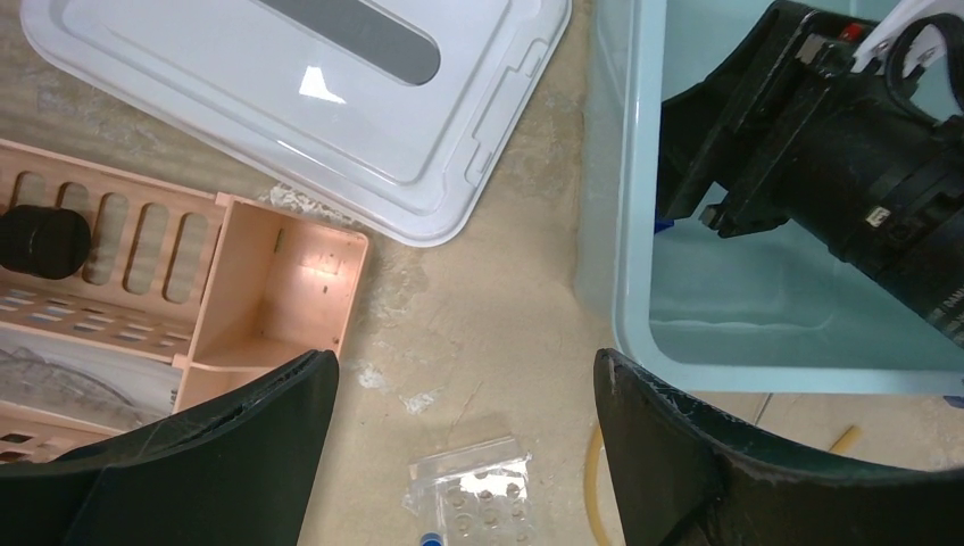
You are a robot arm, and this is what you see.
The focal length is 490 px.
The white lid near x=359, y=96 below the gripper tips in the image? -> no
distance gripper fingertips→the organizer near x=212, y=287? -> about 0.151 m
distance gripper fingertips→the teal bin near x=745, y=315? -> about 0.290 m
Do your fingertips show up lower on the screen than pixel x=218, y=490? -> no
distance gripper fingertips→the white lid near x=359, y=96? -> about 0.226 m
